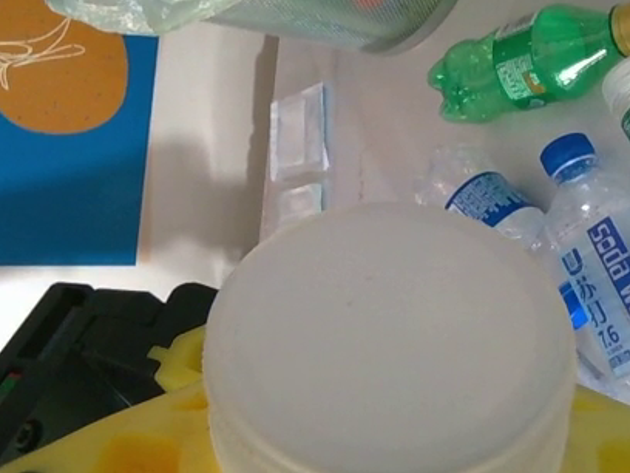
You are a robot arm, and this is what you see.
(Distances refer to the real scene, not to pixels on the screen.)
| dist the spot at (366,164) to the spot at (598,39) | 28.3 cm |
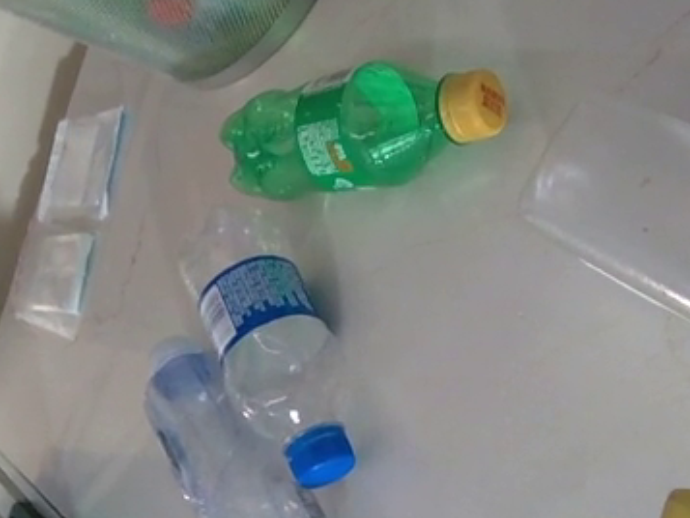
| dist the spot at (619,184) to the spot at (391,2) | 22.4 cm |
